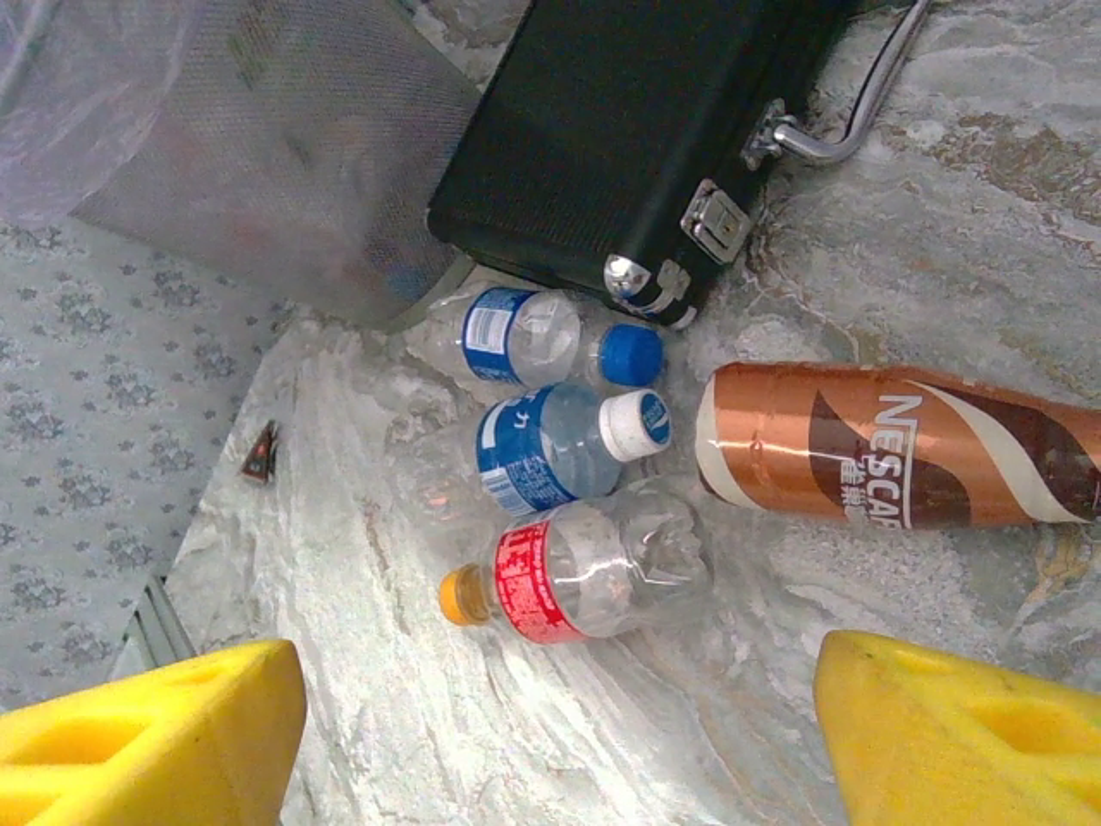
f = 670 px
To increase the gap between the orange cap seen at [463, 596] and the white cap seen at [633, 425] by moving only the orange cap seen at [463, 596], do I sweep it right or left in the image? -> Left.
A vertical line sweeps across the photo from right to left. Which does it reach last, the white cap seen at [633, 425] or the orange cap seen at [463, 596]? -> The orange cap.
